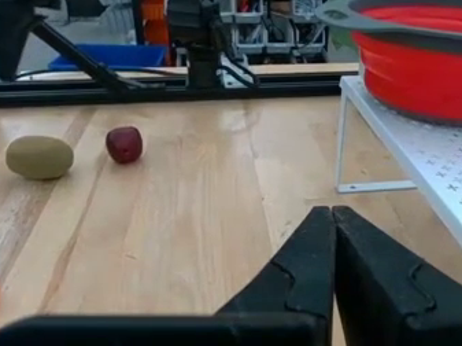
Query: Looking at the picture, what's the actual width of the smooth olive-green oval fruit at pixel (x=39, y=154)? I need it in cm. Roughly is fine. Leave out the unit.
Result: 5
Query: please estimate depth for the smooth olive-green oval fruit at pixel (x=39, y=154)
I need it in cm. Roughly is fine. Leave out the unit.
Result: 50
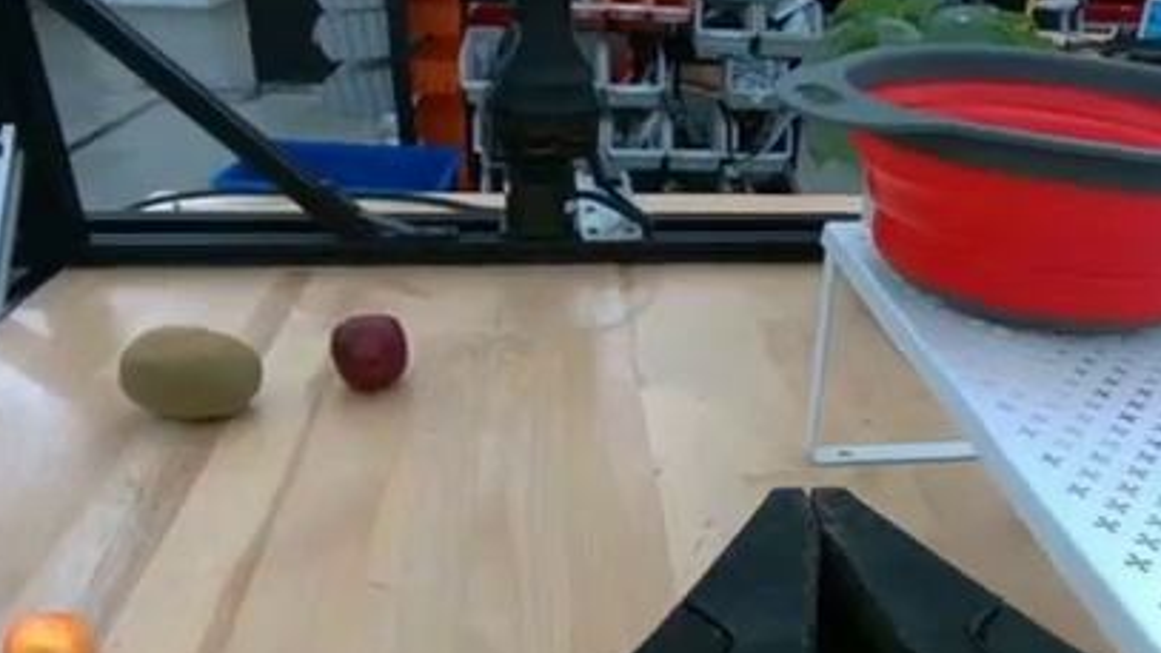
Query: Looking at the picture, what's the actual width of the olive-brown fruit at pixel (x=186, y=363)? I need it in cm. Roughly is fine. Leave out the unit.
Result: 5
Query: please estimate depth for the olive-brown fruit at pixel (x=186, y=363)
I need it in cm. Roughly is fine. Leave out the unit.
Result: 50
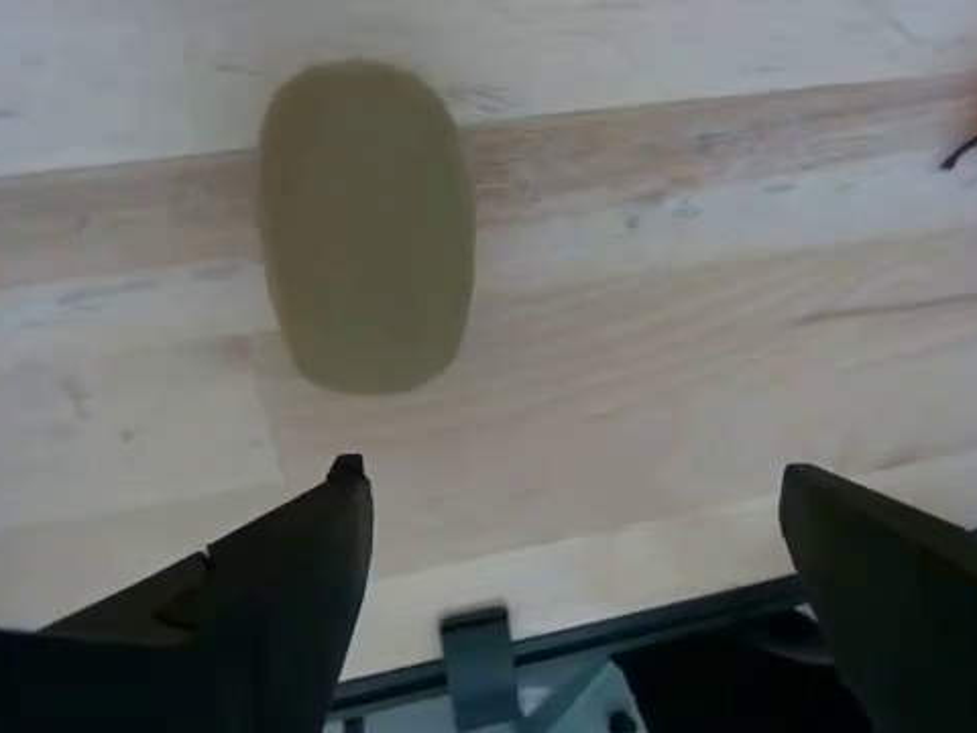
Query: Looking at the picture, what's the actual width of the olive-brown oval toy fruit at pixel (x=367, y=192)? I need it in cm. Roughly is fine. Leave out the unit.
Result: 5
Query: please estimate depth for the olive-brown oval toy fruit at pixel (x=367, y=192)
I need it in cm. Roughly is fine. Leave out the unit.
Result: 17
